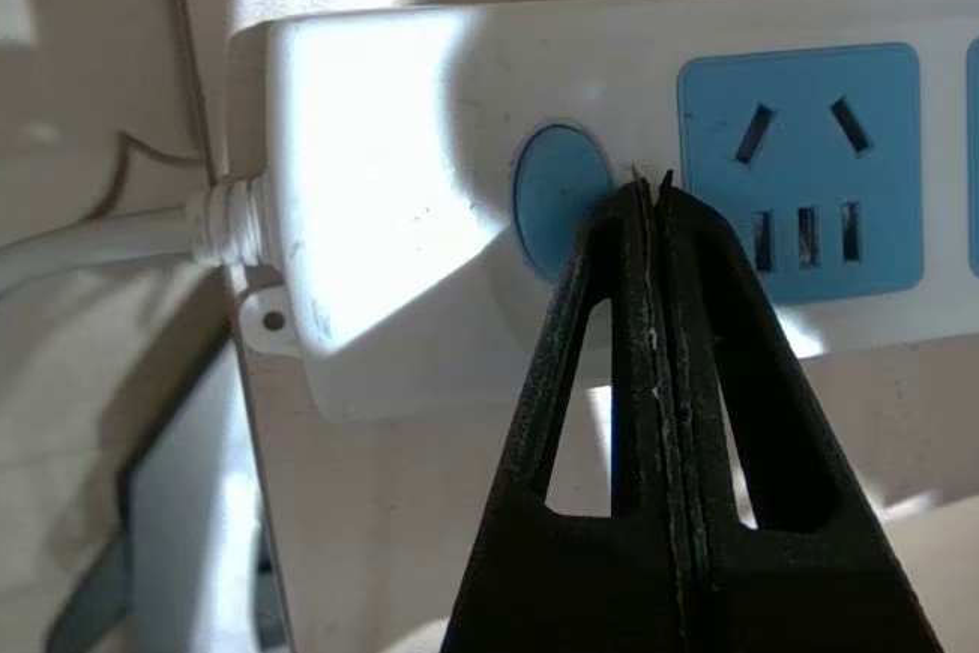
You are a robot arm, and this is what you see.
Prompt: To slide the socket away from the centre of the photo, which side of it should you push on, right or left?
Response: left

Prompt: A crop window starts centred on the image; to bring it closer to the socket, should it slide right or left?
Response: right

Prompt: Sliding the power strip straight sideways out of the frame, which way is the longer trip, right or left?
Response: left

